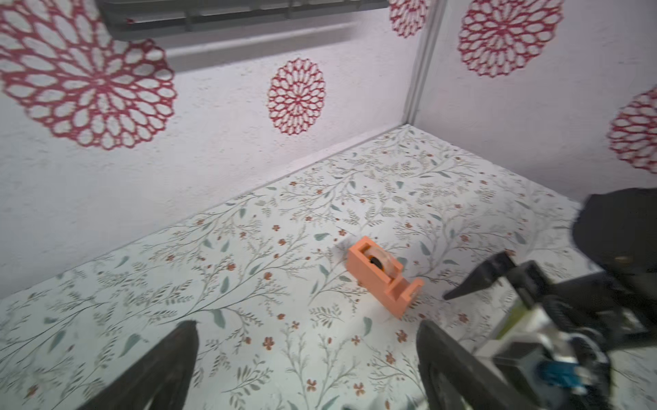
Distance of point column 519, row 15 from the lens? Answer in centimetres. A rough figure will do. 55 centimeters
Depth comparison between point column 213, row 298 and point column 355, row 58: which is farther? point column 355, row 58
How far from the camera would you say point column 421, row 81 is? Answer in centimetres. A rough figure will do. 78 centimeters
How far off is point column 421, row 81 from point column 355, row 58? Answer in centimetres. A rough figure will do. 32 centimeters
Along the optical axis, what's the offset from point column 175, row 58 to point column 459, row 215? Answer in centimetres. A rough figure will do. 11 centimeters
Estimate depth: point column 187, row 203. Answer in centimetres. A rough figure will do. 52 centimeters
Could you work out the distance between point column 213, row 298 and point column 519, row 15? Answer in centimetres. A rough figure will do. 89 centimeters
